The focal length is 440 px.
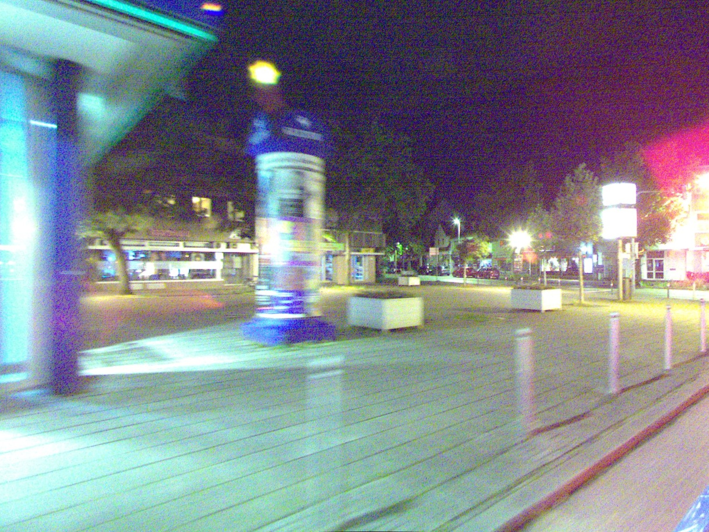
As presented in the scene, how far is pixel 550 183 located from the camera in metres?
59.0

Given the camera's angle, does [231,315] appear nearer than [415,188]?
Yes

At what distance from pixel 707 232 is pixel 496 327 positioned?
38824 millimetres

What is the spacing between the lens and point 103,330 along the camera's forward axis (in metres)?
9.85

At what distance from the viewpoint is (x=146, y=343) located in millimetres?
8019

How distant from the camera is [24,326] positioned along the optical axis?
5.17 meters

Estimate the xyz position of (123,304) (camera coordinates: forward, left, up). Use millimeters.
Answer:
(16982, 8672, -1393)

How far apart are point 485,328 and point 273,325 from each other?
4.89m

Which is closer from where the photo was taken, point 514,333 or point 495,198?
point 514,333

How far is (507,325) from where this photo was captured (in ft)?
34.4

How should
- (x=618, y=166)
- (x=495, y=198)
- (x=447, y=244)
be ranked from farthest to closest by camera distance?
(x=447, y=244) → (x=495, y=198) → (x=618, y=166)

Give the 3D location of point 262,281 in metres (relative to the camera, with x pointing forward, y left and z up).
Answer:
(8.26, 1.69, -0.28)

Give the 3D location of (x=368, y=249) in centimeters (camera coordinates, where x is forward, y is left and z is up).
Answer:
(3899, -128, 144)

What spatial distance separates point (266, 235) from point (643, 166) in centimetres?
3738

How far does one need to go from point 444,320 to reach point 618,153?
36.2 meters

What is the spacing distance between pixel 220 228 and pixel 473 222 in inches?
2094

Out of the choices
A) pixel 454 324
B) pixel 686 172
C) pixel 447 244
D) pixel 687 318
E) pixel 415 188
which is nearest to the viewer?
pixel 454 324

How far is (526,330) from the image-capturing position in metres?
9.63

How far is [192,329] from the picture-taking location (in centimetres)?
988

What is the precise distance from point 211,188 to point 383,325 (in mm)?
19356

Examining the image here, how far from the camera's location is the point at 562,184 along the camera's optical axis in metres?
17.0

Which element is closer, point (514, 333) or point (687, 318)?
point (514, 333)

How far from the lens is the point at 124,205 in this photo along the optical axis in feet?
62.5
